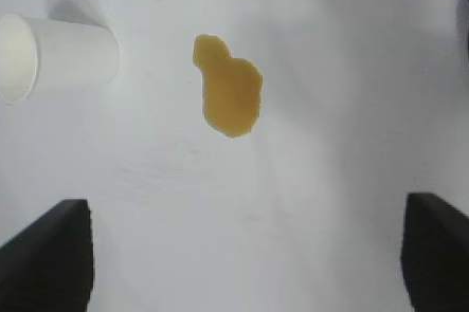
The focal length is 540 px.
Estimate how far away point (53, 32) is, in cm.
39.5
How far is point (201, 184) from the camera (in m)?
0.396
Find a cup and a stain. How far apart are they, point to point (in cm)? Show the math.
Cup: pixel (37, 53), depth ≈ 37.6 cm
Stain: pixel (232, 81), depth ≈ 37.3 cm
Gap in the image plane ≈ 13.6 cm
Depth gap = 37.6 − 37.3 = 0.3 cm
Total distance = √(gap in the image plane² + depth gap²) = √(13.6² + 0.3²) = 13.6 cm
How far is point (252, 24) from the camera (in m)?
0.360
